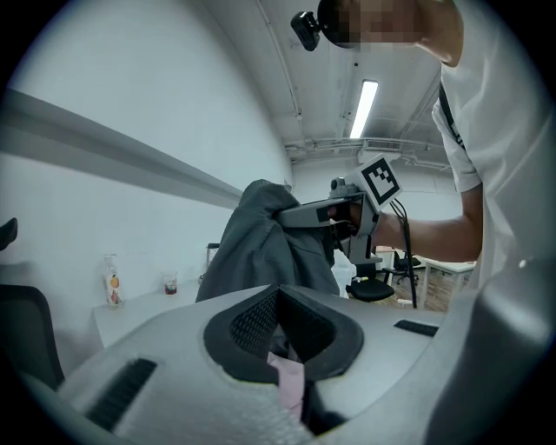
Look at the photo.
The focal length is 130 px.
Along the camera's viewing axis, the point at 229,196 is 1.26 m out.
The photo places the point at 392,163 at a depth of 2.63 m.
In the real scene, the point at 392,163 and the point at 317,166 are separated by 2.04 m, point to point.
